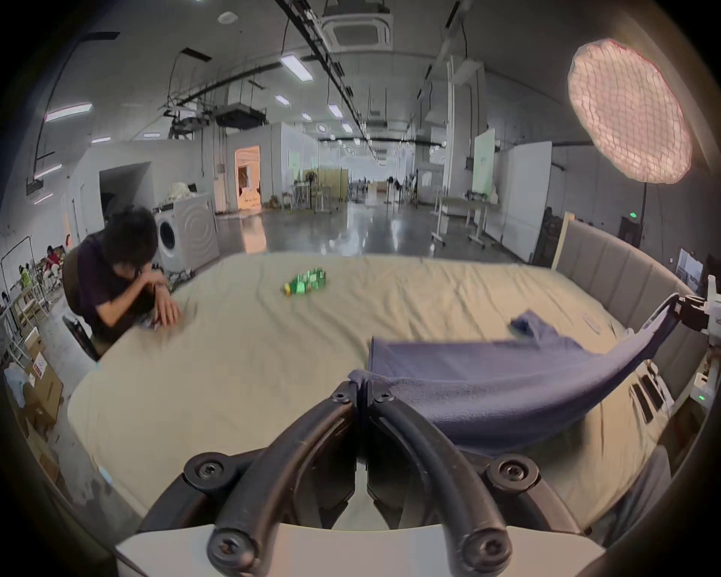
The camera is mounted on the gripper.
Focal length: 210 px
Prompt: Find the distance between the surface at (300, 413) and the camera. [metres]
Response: Approximately 0.325 m

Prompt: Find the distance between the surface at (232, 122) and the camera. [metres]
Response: Approximately 4.377 m

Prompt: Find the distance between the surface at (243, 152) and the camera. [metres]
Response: Approximately 5.511 m

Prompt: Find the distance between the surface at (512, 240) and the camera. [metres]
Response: Approximately 2.794 m

